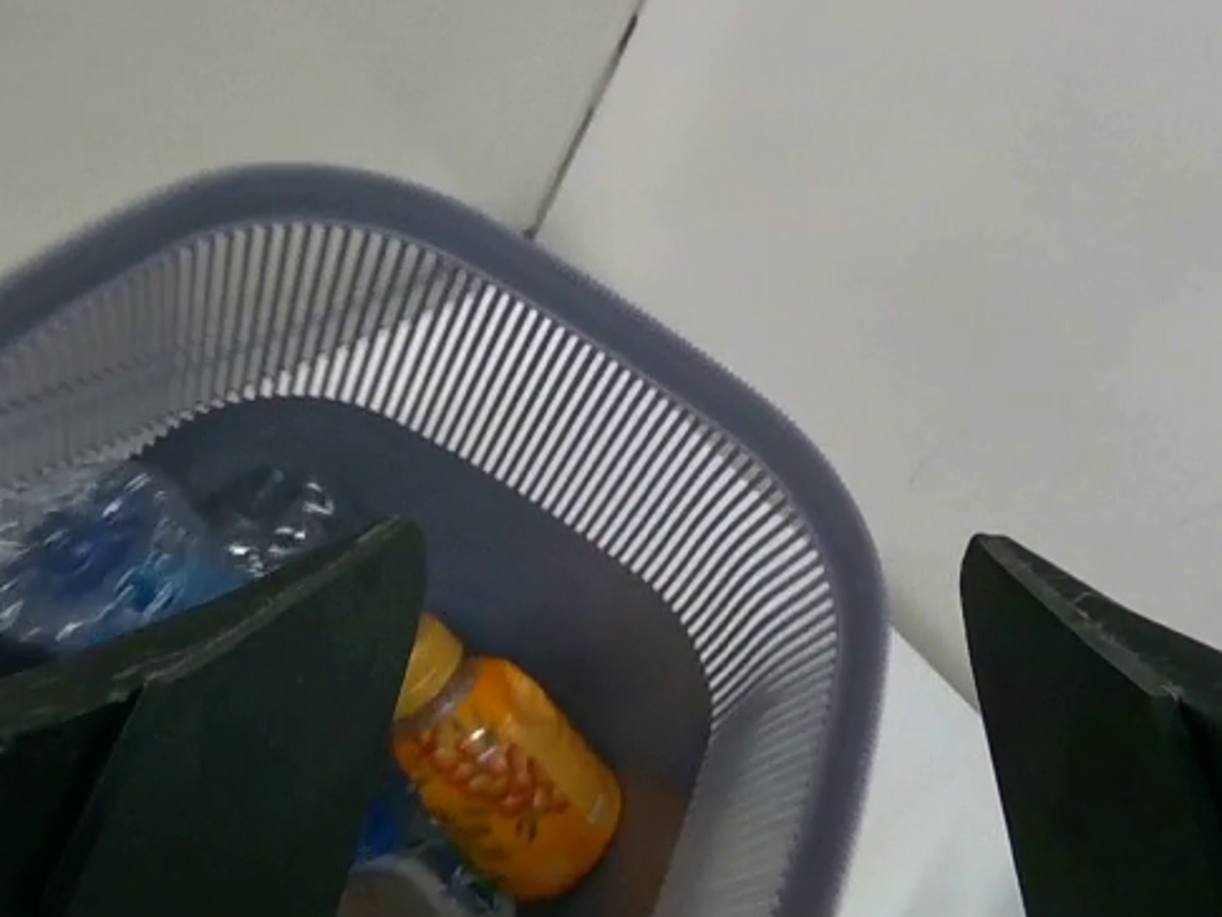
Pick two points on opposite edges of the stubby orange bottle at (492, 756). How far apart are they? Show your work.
Real size ≈ 6.2 cm
Endpoints: (427, 813), (555, 703)
Apparent size = sqrt((555 - 427)^2 + (813 - 703)^2) = 169 px
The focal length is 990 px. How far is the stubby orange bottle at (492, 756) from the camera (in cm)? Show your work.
Distance = focal length * real size / apparent size = 990 * 6.2 / 169 = 36.3 cm
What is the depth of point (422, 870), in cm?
35.3
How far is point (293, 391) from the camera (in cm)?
36.4
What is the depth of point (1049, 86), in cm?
54.9
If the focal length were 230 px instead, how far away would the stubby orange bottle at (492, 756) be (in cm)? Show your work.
Distance = focal length * real size / apparent size = 230 * 6.2 / 169 = 8.4 cm
